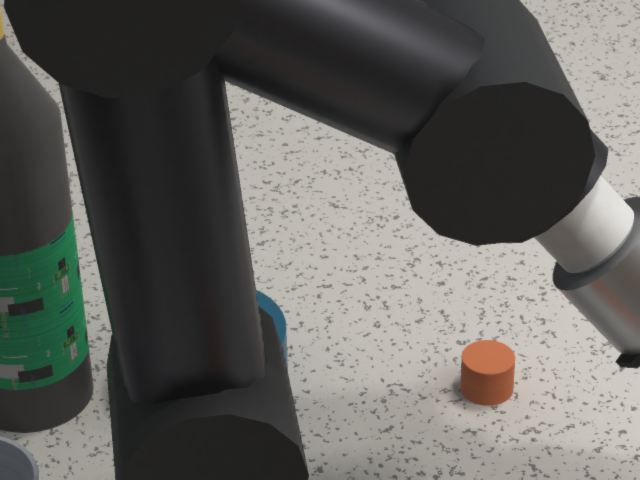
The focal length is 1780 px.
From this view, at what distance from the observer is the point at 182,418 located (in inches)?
38.80

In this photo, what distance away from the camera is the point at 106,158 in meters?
0.907

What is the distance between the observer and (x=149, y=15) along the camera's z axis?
0.835 meters

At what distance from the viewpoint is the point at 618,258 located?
1051 millimetres

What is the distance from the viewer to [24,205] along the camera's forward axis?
1.149 metres

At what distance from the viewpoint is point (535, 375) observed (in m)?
1.298

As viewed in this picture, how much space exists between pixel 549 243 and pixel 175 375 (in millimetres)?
240

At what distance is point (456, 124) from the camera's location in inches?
38.56

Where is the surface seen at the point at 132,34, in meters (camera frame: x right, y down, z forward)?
(-0.088, -0.097, 0.840)

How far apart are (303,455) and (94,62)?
0.291m

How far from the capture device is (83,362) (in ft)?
4.132

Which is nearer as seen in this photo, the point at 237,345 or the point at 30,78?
the point at 237,345

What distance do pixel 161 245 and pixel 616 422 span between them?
452mm

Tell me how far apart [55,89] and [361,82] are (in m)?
0.746

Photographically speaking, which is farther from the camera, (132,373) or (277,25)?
(132,373)

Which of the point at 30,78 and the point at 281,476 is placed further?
the point at 30,78

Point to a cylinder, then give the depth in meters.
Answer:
(487,372), 1.256 meters

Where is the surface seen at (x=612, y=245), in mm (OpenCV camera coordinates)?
(173, 3, 1055)
